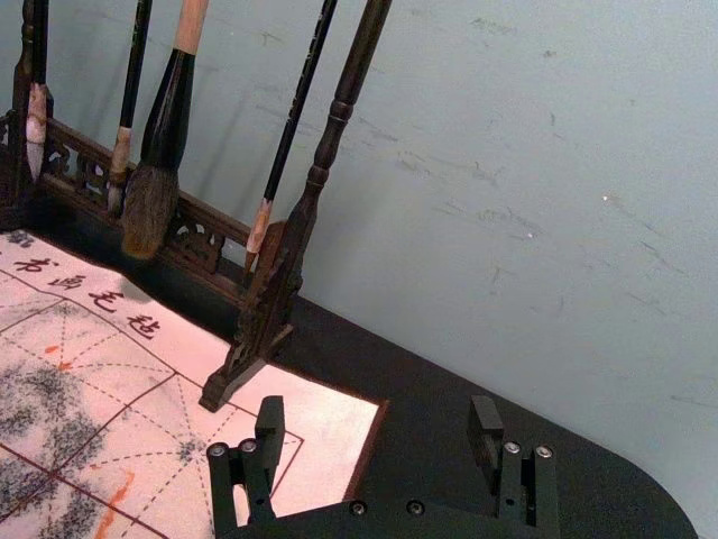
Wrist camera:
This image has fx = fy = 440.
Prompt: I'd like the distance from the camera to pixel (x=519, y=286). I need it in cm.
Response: about 38.7 cm

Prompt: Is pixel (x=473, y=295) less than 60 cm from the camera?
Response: yep

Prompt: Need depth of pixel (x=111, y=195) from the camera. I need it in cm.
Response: about 32.0 cm

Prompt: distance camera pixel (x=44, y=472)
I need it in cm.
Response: about 21.7 cm

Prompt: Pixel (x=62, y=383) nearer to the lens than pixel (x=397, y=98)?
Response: yep

